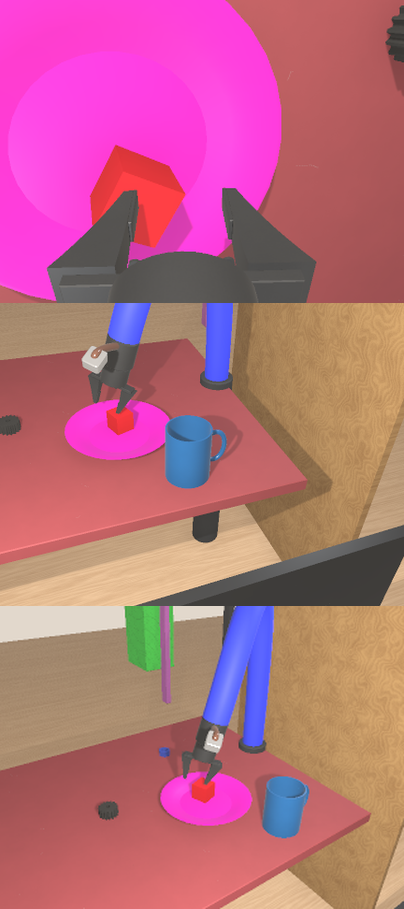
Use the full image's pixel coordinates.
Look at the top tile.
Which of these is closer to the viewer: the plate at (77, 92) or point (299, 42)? The plate at (77, 92).
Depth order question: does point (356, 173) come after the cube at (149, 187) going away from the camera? Yes.
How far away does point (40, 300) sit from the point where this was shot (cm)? 26.3 centimetres.
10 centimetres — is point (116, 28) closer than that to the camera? No.
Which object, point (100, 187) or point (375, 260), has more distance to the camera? Point (375, 260).
